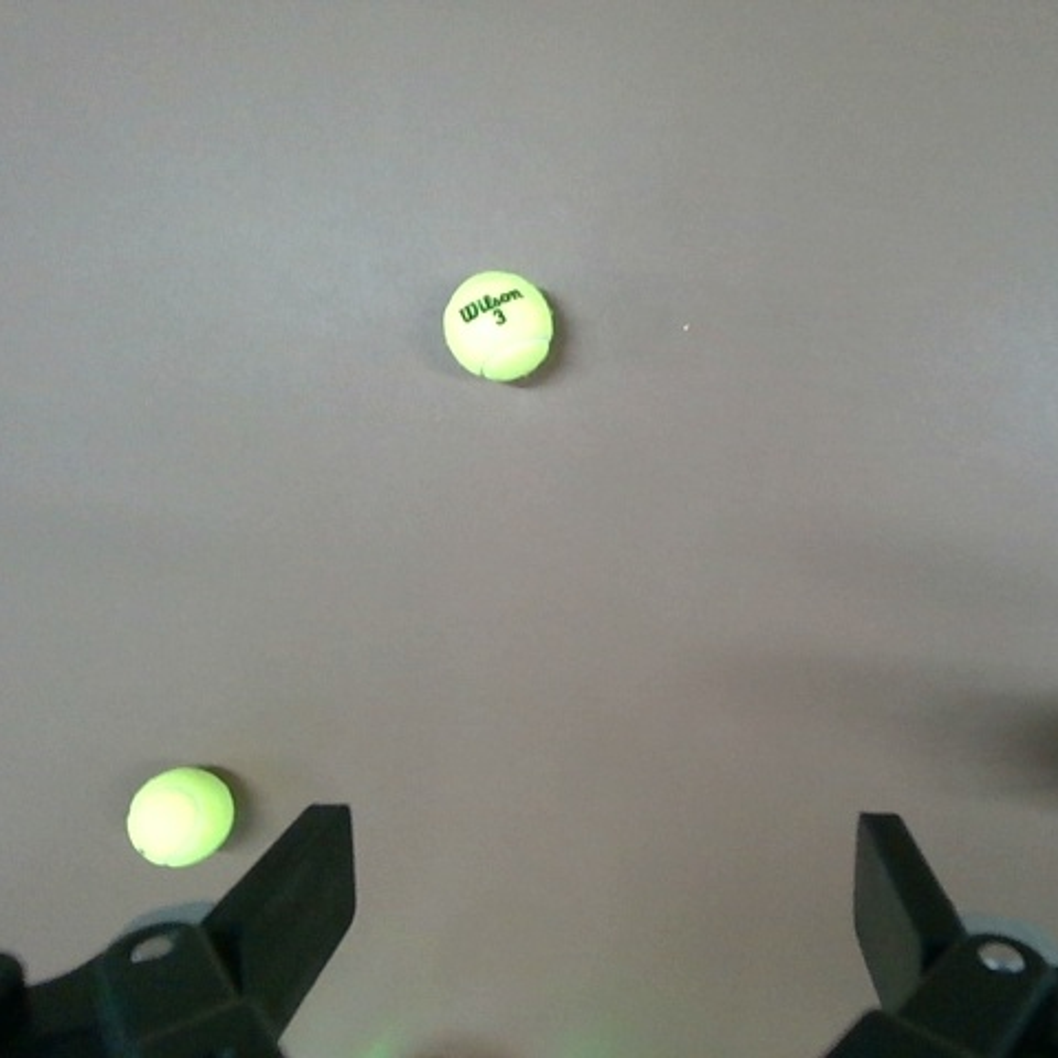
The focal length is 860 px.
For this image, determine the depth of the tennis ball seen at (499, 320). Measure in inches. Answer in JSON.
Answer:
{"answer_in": 21.0}
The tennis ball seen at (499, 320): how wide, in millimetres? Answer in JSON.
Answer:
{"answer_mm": 68}
